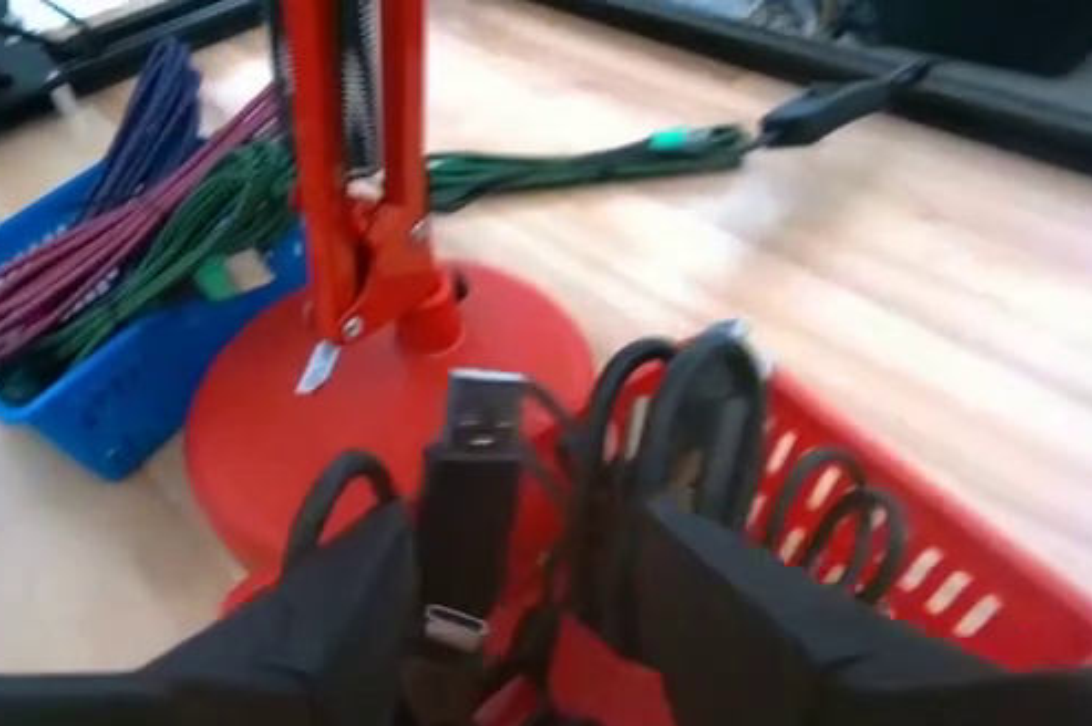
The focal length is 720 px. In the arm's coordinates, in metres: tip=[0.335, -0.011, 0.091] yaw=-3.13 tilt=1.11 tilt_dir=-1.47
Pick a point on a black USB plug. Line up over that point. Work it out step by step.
Black USB plug: pixel (466, 510)
Going straight down, the gripper lands at: (546, 631)
Offset right in the picture ≈ -0.011 m
Offset up in the picture ≈ 0.010 m
Picture right, in the arm's axes = (cos(yaw), sin(yaw)) = (cos(-3.13), sin(-3.13)) = (-1.000, -0.012)
Picture up, in the arm's axes = (-sin(yaw), cos(yaw)) = (0.012, -1.000)
Move = offset right × picture right + offset up × picture up = -0.011 × (-1.000, -0.012) + 0.010 × (0.012, -1.000) = (0.011, -0.010) m
Target = tip + move = (0.335, -0.011) + (0.011, -0.010) = (0.346, -0.021) m
Length of the move = √(0.011² + (-0.010)²) = 0.015 m
Lined up before the move (within 0.02 m)? 0.015 < 0.02, so yes
